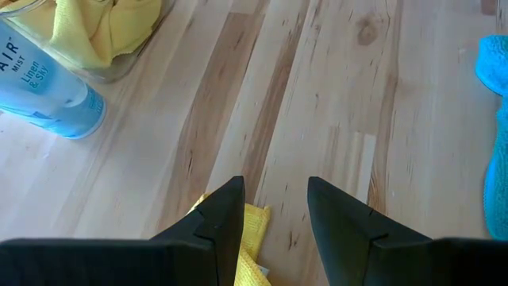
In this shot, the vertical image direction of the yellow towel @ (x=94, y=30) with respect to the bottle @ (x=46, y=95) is up.
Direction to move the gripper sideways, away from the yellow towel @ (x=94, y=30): right.
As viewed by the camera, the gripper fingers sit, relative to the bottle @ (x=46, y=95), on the right.
